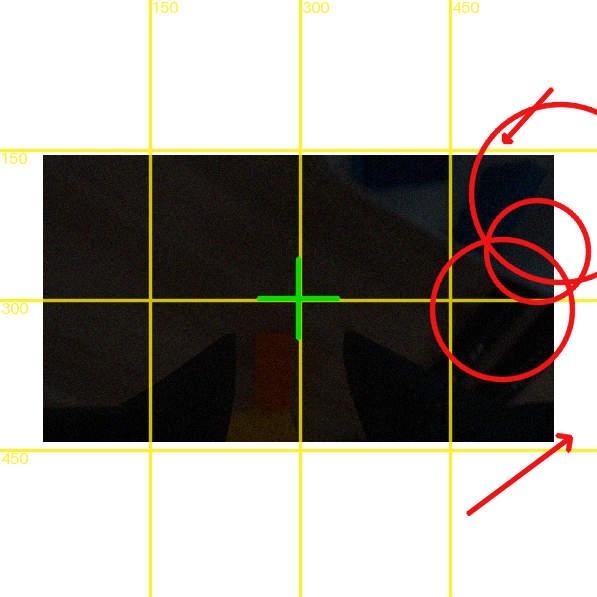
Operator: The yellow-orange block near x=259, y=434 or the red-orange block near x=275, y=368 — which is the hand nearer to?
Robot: red-orange block
